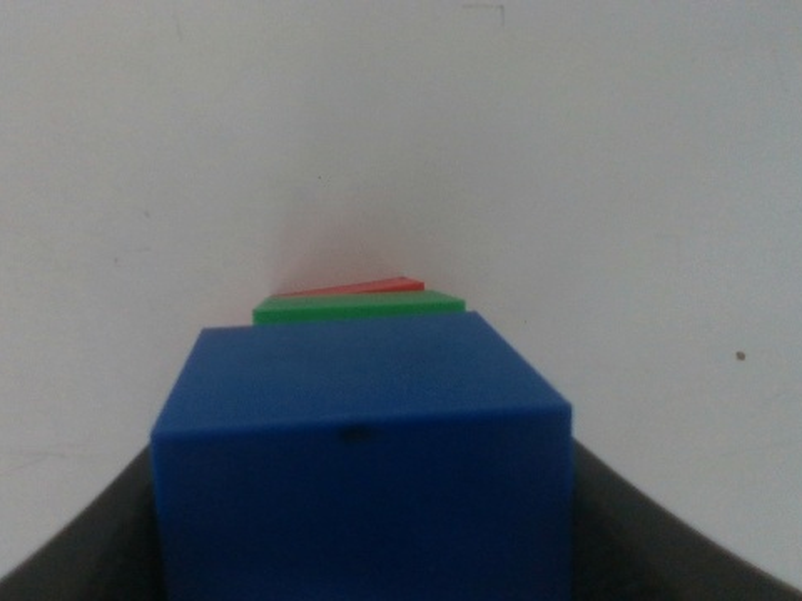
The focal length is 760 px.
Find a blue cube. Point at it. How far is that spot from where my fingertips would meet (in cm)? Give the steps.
Where the fingertips would meet: pixel (368, 497), depth ~ 11.9 cm
Blue cube: pixel (365, 464), depth ~ 9.9 cm
Ahead = object depth - fingertip depth = 9.9 - 11.9 = -2.0 cm
Right of the fingertips ~ -0.1 cm
Down from the fingertips ~ -1.0 cm
Straight-line distance = sqrt(ahead**2 + right**2 + down**2) = sqrt((-2.0)**2 + (-0.1)**2 + (-1.0)**2) = 2.2 cm
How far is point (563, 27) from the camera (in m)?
0.271
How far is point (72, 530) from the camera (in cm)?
9.1
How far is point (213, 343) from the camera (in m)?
0.147
